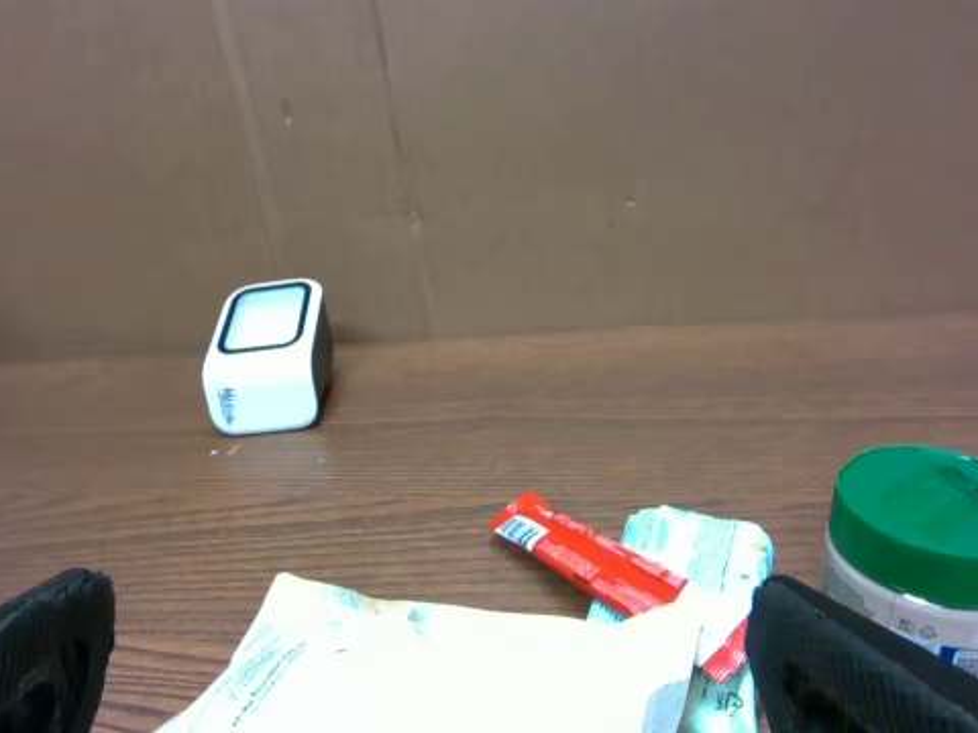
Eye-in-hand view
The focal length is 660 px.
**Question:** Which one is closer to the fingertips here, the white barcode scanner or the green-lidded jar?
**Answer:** The green-lidded jar.

